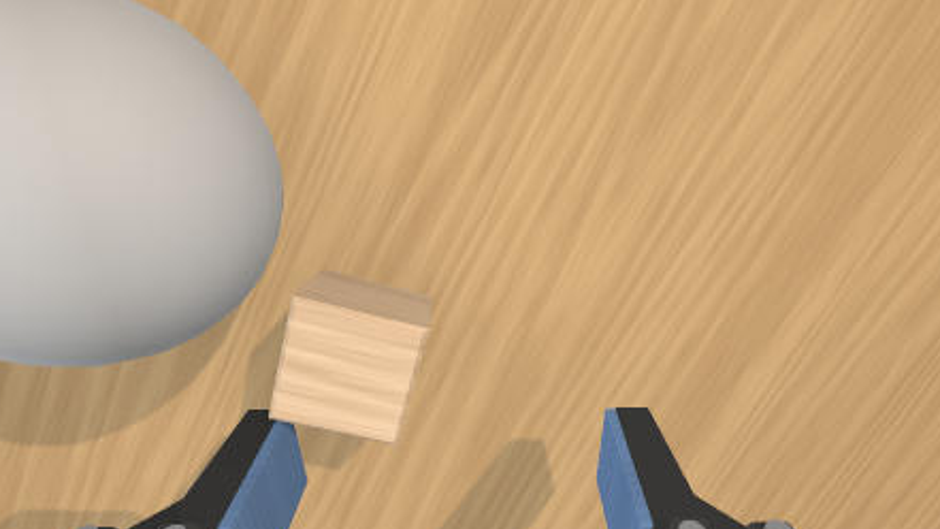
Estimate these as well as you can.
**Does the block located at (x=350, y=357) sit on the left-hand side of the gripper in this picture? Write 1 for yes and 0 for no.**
1

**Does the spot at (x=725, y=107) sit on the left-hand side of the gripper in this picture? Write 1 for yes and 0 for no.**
0

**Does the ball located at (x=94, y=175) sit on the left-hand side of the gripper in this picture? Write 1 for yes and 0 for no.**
1

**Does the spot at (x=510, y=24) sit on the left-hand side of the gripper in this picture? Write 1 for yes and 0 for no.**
0

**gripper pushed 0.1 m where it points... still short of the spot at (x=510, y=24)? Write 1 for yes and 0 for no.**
0

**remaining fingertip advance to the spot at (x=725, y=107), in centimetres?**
~4.5 cm.

